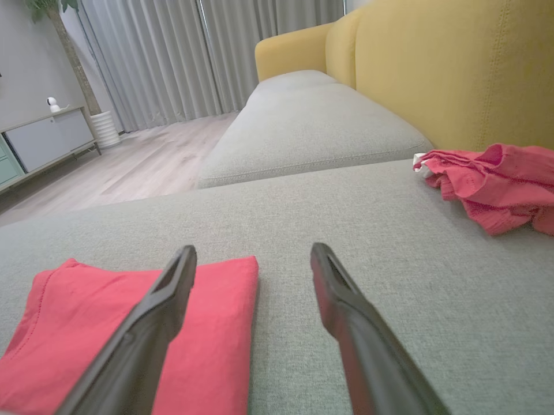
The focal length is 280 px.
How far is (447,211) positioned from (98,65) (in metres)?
4.427

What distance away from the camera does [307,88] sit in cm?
144.0

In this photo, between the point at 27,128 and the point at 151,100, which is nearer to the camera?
the point at 27,128

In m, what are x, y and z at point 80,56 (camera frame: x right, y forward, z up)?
(-2.281, 3.181, 1.767)

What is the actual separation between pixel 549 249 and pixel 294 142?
0.524 m

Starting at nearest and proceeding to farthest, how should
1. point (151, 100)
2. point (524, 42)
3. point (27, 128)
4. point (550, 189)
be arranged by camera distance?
point (550, 189), point (524, 42), point (27, 128), point (151, 100)

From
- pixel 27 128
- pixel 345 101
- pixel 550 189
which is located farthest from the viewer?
pixel 27 128

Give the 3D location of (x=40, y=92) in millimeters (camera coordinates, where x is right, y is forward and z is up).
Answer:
(-2207, 2491, 1090)

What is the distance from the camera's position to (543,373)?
16.1 centimetres

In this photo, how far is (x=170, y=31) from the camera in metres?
3.359

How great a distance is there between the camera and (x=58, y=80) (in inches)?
107.34

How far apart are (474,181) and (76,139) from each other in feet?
10.356

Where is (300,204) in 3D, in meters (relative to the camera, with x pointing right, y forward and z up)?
(0.028, 0.357, 0.004)

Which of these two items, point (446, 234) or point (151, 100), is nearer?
point (446, 234)

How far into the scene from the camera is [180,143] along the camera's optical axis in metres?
2.621

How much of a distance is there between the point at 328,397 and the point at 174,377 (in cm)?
9.3

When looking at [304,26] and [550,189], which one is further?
[304,26]

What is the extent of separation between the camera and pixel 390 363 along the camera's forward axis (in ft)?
0.204

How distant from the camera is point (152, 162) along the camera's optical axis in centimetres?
222.7

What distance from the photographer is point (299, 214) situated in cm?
33.4

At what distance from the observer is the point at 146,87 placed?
12.018ft

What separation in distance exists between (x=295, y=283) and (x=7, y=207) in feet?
8.545

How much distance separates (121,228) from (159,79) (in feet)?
12.660
